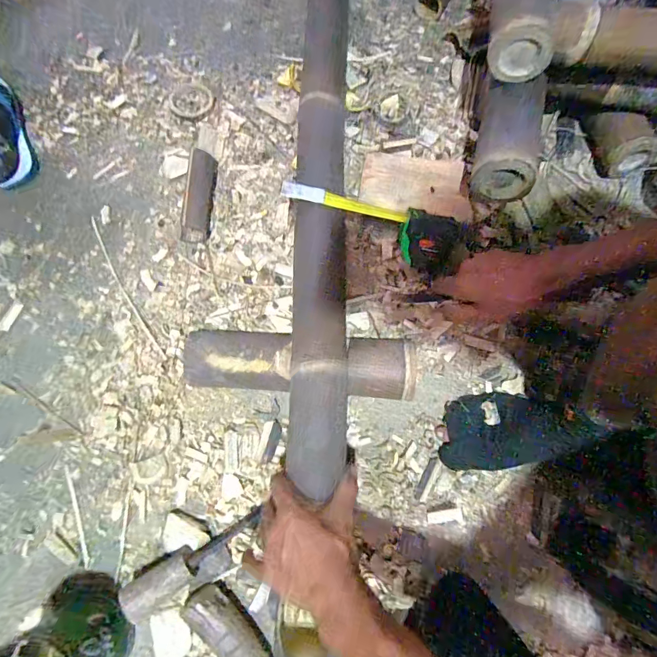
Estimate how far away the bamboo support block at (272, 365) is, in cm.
54.8
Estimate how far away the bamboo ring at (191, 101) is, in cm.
68.8
